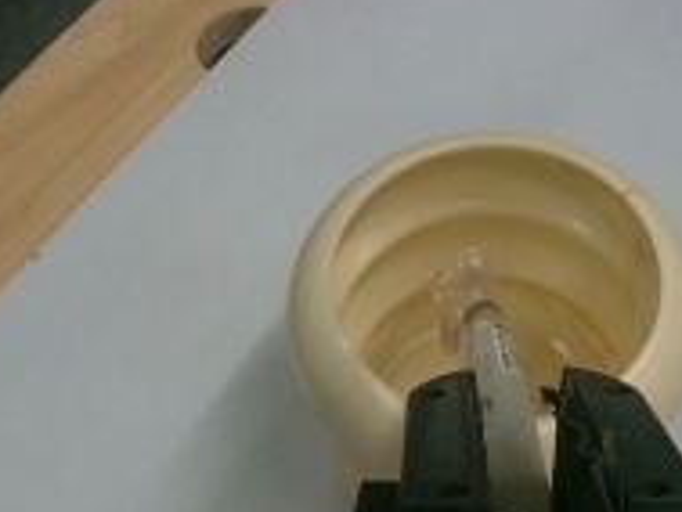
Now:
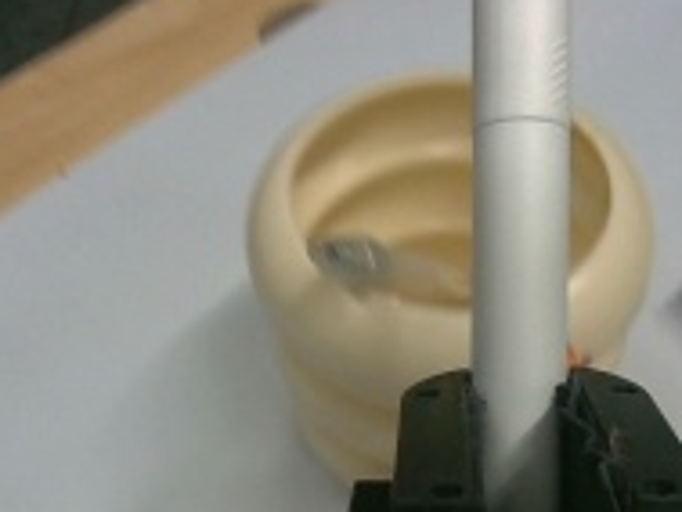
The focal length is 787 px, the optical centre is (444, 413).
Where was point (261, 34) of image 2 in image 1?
[204, 57]
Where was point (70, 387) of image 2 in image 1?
[101, 491]
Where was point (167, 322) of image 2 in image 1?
[184, 404]
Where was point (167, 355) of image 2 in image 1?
[192, 439]
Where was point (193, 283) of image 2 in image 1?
[199, 356]
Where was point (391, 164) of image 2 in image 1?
[404, 230]
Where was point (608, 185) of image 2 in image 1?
[648, 246]
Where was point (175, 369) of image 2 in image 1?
[203, 454]
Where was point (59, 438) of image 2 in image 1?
out of view
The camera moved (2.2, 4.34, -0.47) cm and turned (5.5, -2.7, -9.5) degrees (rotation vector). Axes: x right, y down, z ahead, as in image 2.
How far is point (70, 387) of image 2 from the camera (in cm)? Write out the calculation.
In image 1: (101, 491)
Lens distortion: small
With the camera's turn undone = (101, 491) rotated by (-5.5, 2.7, 9.5) degrees = (127, 511)
Shift in y = 511 − 387 = 124 px
Pixels from centre = 511 − 413 = 98 px
Depth = (focal length × move down − pixels from centre × move ahead) / shift = (787 × 4.34 − 98 × (-0.47)) / 124 = (3415.58 − (-46.06)) / 124 = 3461.64 / 124 = 27.9 cm
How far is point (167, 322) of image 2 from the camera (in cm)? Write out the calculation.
In image 1: (184, 404)
Lens distortion: small
With the camera's turn undone = (184, 404) rotated by (-5.5, 2.7, 9.5) degrees = (223, 440)
Shift in y = 440 − 322 = 118 px
Pixels from centre = 440 − 413 = 27 px
Depth = (focal length × move down − pixels from centre × move ahead) / shift = (787 × 4.34 − 27 × (-0.47)) / 118 = (3415.58 − (-12.69)) / 118 = 3428.27 / 118 = 29.1 cm
